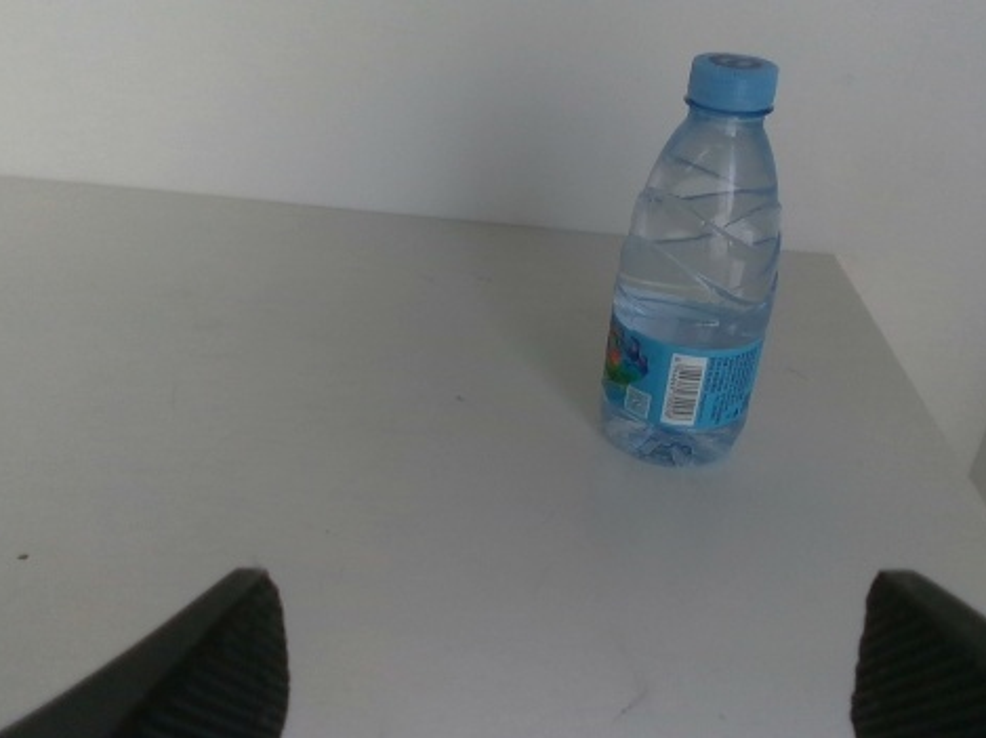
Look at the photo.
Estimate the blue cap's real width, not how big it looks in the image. 22 mm
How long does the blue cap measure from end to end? 31 mm
